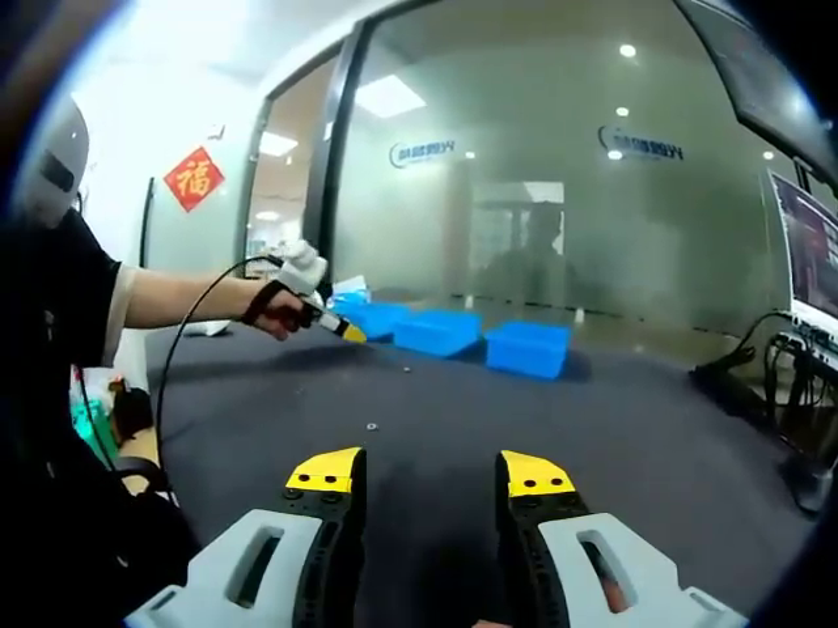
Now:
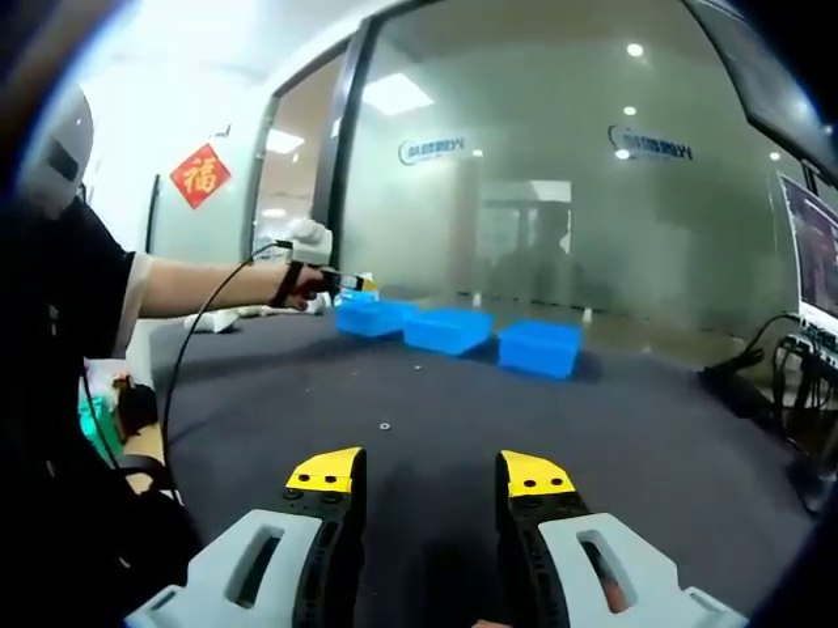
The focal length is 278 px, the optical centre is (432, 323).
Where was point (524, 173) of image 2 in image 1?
[516, 175]
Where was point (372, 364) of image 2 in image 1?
[364, 366]
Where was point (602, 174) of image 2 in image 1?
[596, 175]
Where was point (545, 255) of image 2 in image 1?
[538, 257]
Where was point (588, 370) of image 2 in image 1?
[577, 370]
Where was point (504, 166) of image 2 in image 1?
[496, 168]
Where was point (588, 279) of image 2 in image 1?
[581, 280]
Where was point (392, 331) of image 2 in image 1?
[383, 333]
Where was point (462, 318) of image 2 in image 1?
[452, 320]
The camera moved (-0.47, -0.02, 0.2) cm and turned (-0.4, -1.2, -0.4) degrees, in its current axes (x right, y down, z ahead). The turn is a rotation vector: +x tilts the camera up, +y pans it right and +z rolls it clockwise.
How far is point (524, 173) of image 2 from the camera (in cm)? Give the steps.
Match in image 1: (516, 175)
Lens distortion: too large to triangulate
Depth by eye ≈ 61.6 cm
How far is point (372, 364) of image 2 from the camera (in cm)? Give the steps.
Match in image 1: (364, 366)
Lens distortion: small
Corrected for the turn = (364, 366) rotated by (0.4, 1.2, 0.4) degrees = (370, 363)
Disparity in x = 370 - 372 = -2 px, too small to triangulate
Depth by eye ≈ 38.7 cm
